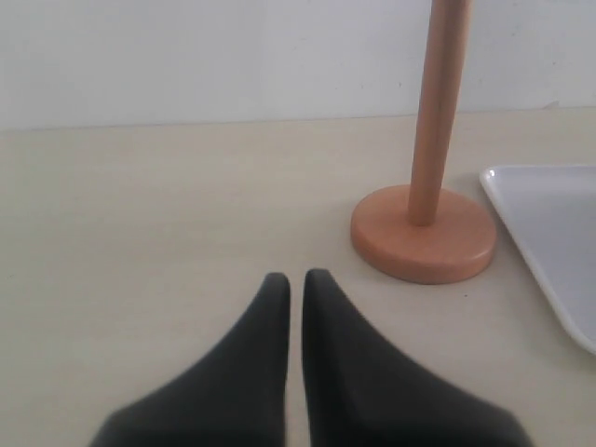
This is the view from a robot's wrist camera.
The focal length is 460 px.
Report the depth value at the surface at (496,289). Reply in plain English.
Relative to the camera, the surface at (496,289) sits at a depth of 14.5 in.
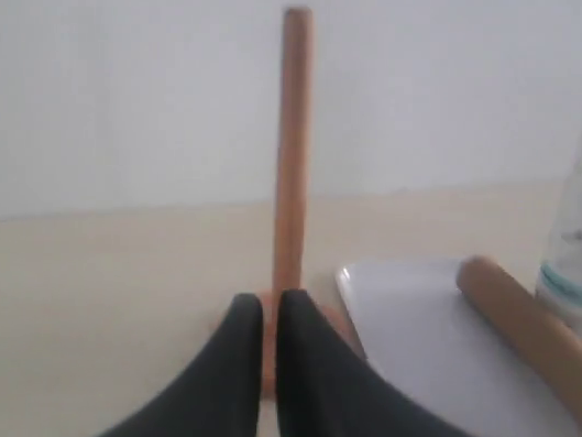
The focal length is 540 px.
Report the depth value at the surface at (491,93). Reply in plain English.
Relative to the camera, the surface at (491,93) sits at a depth of 30.9 in.
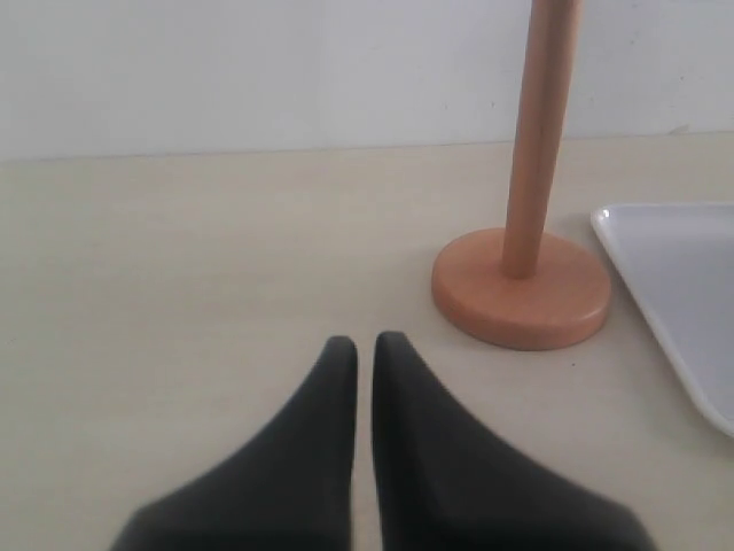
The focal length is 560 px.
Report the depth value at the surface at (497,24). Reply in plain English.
Relative to the camera, the surface at (497,24) sits at a depth of 23.4 in.
